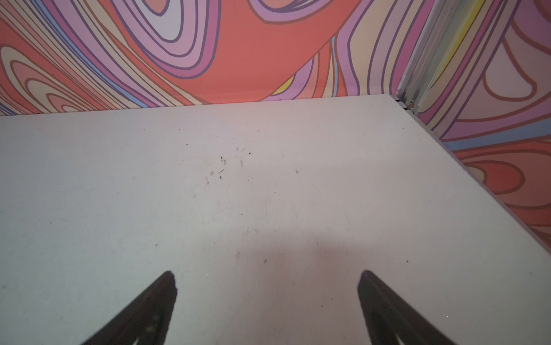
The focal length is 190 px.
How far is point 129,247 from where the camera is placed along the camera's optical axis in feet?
0.61

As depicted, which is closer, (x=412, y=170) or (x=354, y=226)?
(x=354, y=226)

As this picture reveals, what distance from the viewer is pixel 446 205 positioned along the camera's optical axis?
0.20 meters

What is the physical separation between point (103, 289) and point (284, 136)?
0.834 feet

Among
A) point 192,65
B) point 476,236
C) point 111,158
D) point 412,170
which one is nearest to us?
point 476,236

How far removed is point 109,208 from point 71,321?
0.10 m

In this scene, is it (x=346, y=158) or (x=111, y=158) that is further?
(x=111, y=158)

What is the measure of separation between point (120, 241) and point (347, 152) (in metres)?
0.28

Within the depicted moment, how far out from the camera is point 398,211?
198 mm

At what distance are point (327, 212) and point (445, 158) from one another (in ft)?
0.59

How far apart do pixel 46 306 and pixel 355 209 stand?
28.3cm

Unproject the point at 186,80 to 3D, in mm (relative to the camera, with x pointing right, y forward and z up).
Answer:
(-157, 382, 169)

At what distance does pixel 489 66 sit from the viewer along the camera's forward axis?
0.26m

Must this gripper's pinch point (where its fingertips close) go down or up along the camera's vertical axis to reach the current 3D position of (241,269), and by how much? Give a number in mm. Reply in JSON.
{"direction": "down", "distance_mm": 28}

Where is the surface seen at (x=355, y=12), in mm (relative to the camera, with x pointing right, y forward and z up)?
(147, 314, 242)

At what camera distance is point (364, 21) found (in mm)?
321

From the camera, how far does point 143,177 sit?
0.812 feet

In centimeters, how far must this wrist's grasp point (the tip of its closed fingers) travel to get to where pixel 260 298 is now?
7.0

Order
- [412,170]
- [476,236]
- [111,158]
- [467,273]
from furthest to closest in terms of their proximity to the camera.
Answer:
[111,158] → [412,170] → [476,236] → [467,273]

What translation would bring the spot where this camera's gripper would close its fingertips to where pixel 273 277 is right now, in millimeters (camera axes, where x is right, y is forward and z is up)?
(6, 66, -31)

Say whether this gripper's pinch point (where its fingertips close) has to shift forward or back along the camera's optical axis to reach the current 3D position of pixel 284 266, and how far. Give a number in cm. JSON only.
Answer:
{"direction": "forward", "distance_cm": 7.1}

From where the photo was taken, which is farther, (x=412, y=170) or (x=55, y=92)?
(x=55, y=92)

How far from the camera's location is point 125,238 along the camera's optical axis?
0.19 metres

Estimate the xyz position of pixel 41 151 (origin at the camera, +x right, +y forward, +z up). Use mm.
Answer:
(-345, 295, 30)

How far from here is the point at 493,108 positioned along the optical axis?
0.849 feet

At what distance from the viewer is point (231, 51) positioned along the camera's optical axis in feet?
1.15

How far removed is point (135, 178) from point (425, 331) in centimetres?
28.7
